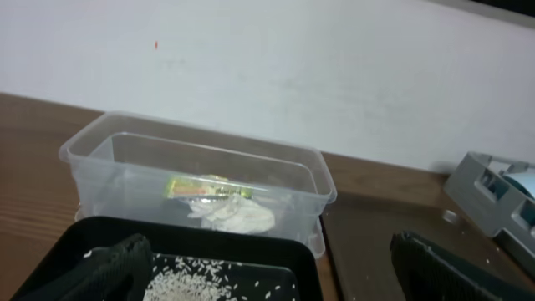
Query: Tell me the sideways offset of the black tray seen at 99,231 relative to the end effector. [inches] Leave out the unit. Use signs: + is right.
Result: -7.6
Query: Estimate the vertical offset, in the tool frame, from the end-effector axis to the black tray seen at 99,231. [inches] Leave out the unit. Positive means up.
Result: -5.6
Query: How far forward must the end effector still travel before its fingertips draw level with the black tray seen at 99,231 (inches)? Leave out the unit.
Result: 6.4
